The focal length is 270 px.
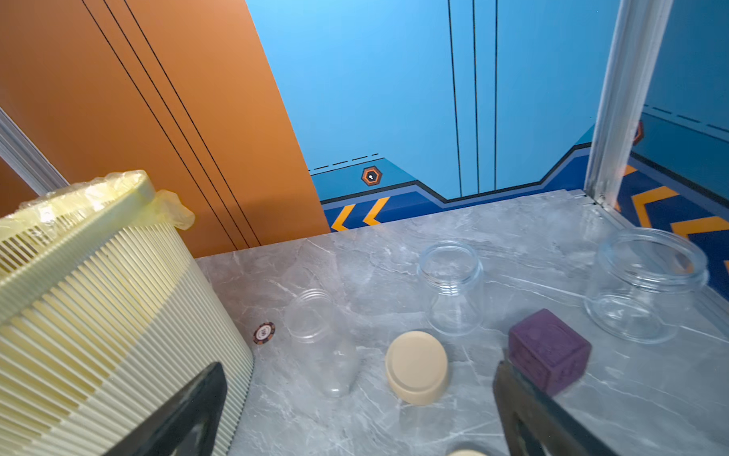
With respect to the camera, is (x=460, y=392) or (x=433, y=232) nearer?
(x=460, y=392)

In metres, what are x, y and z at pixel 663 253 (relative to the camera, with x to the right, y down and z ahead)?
(0.335, 0.026, 0.309)

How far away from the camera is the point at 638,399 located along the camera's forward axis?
0.947 feet

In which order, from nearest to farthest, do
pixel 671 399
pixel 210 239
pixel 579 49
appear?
pixel 671 399 → pixel 579 49 → pixel 210 239

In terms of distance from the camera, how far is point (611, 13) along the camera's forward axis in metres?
0.423

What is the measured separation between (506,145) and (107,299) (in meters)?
0.637

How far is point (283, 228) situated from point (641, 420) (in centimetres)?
66.8

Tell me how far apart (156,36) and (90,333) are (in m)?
0.512

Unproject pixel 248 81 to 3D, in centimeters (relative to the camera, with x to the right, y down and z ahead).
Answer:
(-22.6, -26.5, 51.3)

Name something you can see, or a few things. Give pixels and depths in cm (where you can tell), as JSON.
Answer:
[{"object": "wide upright jar", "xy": [645, 287], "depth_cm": 28.7}, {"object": "narrow upright jar", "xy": [450, 292]}]

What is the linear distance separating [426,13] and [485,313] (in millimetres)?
457

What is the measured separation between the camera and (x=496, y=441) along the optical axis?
29.1 cm

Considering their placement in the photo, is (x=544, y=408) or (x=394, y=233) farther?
(x=394, y=233)

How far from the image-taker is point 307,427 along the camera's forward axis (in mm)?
348

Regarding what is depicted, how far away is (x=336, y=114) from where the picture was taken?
1.761 ft

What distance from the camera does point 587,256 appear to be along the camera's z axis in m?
0.433

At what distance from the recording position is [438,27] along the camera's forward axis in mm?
450

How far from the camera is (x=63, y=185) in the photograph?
25.61 inches
